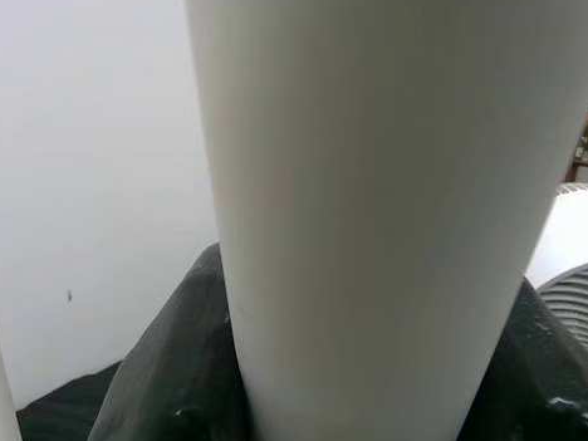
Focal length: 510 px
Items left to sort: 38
In this picture, how far from the camera is the point at (396, 215) in meters? Answer: 0.056
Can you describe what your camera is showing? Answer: A smooth, pale tapering object fills the middle of the view, with dark, shiny material behind it on both sides, a plain white surface on the left and a ridged grey object at the right edge.
what depth is point (373, 385) at
I need it in meters. Answer: 0.056
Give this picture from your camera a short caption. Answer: Pale tapered object up close against dark material
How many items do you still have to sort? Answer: 38 items
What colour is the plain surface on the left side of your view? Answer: White
